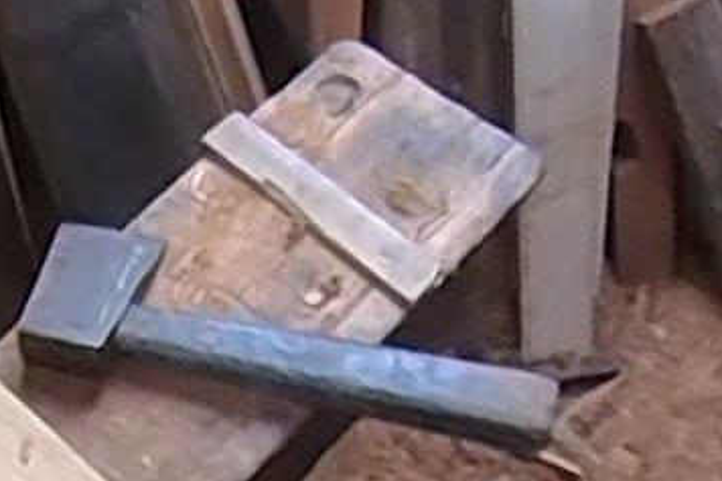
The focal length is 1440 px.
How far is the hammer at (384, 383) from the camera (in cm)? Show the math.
Edges: (32, 285), (558, 387)
True size parallel to the image plane ≈ 33.6 cm
Size in pixels = √((558 − 32)² + (387 − 285)²) = 536 px
Depth = focal length × true size ÷ size in pixels = 1440 × 33.6 ÷ 536 = 90.3 cm
